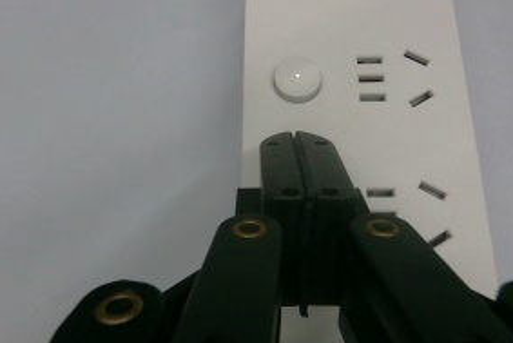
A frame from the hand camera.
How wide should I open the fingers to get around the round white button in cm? 1.4 centimeters.
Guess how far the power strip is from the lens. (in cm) 11.7 centimeters.
